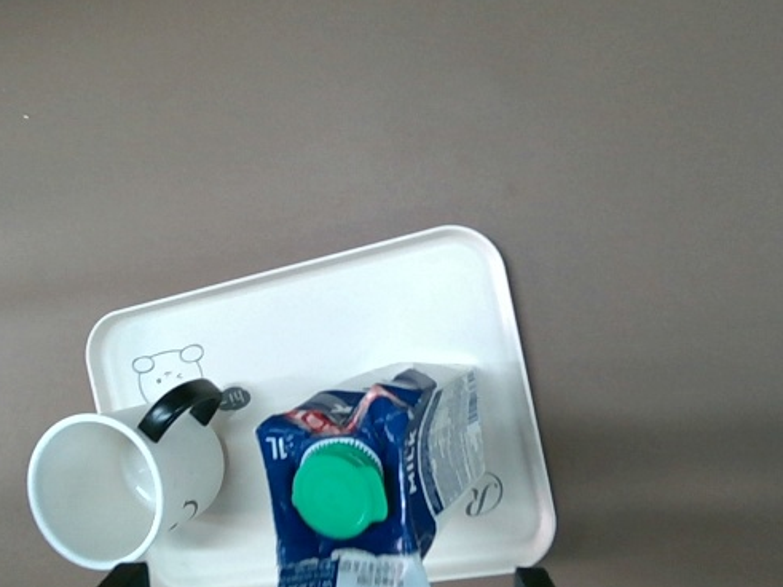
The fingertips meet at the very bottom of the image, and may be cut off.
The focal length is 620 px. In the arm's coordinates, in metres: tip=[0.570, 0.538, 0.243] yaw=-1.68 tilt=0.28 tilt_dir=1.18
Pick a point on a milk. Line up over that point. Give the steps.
Milk: at (350, 501)
Going straight down, the gripper lands at: (383, 528)
Offset right in the picture ~ -0.011 m
Offset up in the picture ~ 0.010 m
Picture right, in the arm's axes = (cos(yaw), sin(yaw)) = (cos(-1.68), sin(-1.68)) = (-0.109, -0.994)
Picture up, in the arm's axes = (-sin(yaw), cos(yaw)) = (0.994, -0.109)
Move = offset right * picture right + offset up * picture up = -0.011 * (-0.109, -0.994) + 0.010 * (0.994, -0.109) = (0.011, 0.010) m
New position = tip + move = (0.570, 0.538) + (0.011, 0.010) = (0.581, 0.548) m
Length of the move = sqrt(0.011**2 + 0.010**2) = 0.015 m
Lined up before moving (within 0.02 m)? 0.015 < 0.02, so yes
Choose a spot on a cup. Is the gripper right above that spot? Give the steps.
Cup: at (112, 492)
Going straight down, the gripper lands at: (383, 528)
Offset right in the picture ~ -0.237 m
Offset up in the picture ~ -0.040 m (as if seen from straight overhead; perspective puts the point's pixel above the landing spot)
Picture right, in the arm's axes = (cos(yaw), sin(yaw)) = (cos(-1.68), sin(-1.68)) = (-0.109, -0.994)
Picture up, in the arm's axes = (-sin(yaw), cos(yaw)) = (0.994, -0.109)
Move = offset right * picture right + offset up * picture up = -0.237 * (-0.109, -0.994) + (-0.040) * (0.994, -0.109) = (-0.014, 0.240) m
New position = tip + move = (0.570, 0.538) + (-0.014, 0.240) = (0.556, 0.778) m
Length of the move = sqrt((-0.014)**2 + 0.240**2) = 0.240 m
Lined up (within 0.02 m)? 0.240 >= 0.02, so no
